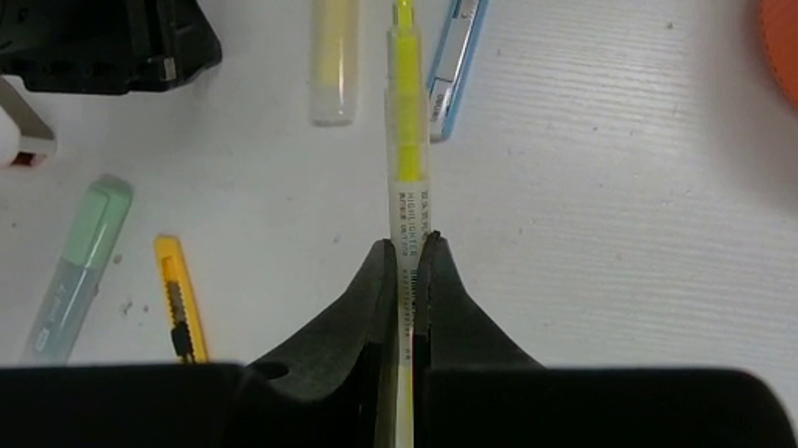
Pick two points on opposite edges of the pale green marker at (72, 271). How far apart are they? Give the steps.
Actual size ≈ 2.2 cm
Edges: (58, 266), (98, 282)
Apparent size = √((98 - 58)² + (282 - 266)²) = 43 px
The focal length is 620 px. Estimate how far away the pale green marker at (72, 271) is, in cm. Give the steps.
Depth = focal length · actual size / apparent size = 620 · 2.2 / 43 = 31.7 cm
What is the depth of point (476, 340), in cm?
8.4
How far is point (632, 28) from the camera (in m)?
0.312
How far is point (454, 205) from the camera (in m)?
0.317
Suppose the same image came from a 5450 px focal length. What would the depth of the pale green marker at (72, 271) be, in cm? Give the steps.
Depth = focal length · actual size / apparent size = 5450 · 2.2 / 43 = 278.8 cm
